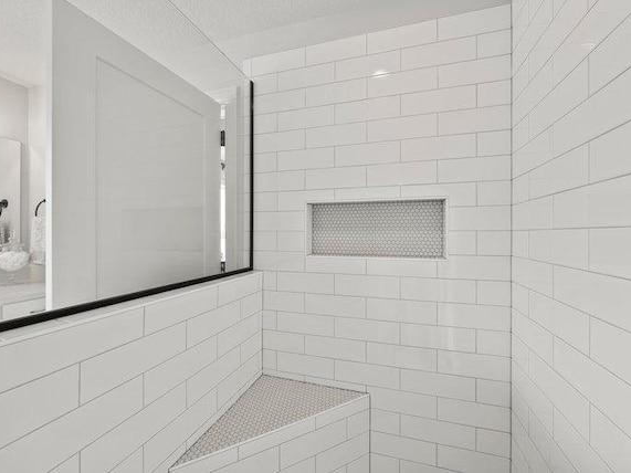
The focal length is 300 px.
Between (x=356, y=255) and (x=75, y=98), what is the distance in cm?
122

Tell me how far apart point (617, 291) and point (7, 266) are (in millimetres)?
1388

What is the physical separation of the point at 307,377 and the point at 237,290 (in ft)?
2.00

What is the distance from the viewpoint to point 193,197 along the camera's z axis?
1.32 m

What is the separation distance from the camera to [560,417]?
857mm

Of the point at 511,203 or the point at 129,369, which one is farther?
the point at 511,203

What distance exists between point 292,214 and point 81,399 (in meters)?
1.11

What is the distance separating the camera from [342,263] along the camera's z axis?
153cm

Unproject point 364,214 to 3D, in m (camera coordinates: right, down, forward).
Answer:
(0.26, -0.11, 1.58)

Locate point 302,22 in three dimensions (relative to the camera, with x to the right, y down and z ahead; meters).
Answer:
(-0.07, -1.11, 1.59)

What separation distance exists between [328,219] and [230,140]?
65 cm

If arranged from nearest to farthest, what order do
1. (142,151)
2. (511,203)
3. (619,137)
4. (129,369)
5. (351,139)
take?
(619,137), (129,369), (142,151), (511,203), (351,139)

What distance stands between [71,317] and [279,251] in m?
0.98

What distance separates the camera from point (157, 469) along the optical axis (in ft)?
3.12

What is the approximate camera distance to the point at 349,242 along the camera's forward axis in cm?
161

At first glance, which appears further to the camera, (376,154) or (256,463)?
(376,154)

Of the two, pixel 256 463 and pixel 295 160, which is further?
pixel 295 160

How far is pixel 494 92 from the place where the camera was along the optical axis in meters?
1.29

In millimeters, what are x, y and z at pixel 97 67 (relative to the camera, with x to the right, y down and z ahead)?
(-635, -494, 911)

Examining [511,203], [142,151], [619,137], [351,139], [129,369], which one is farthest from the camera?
[351,139]

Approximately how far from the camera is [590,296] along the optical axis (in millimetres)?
721

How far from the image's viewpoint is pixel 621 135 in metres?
0.62

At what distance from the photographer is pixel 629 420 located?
1.94 ft
